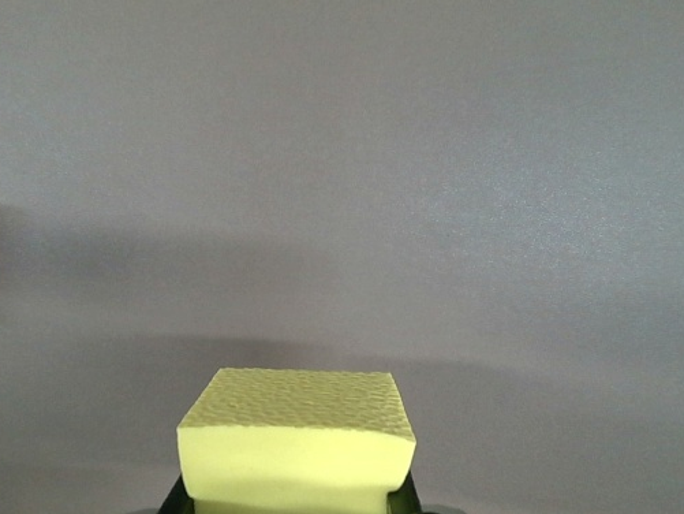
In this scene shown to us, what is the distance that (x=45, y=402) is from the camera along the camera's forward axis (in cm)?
26.3

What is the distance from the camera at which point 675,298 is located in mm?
268

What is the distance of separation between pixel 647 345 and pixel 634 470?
67mm

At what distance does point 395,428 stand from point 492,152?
17.6cm

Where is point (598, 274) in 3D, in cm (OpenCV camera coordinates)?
(12.9, 0.9, 26.7)

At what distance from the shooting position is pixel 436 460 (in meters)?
0.27

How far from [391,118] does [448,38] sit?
46 millimetres

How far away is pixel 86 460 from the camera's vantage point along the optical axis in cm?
26.5

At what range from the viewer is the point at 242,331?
265mm

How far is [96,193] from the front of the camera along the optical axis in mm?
260

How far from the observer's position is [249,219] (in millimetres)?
262

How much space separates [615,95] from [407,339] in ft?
0.52

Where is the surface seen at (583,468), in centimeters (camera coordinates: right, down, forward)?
(12.6, 11.0, 27.1)

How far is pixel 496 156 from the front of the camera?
0.26m

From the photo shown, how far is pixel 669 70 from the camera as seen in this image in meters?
0.26

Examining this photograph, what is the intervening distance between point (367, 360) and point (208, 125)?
0.461 ft

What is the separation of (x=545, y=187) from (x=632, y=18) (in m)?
0.09

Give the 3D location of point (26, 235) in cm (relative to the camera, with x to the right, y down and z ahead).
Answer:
(-15.8, -1.1, 26.0)
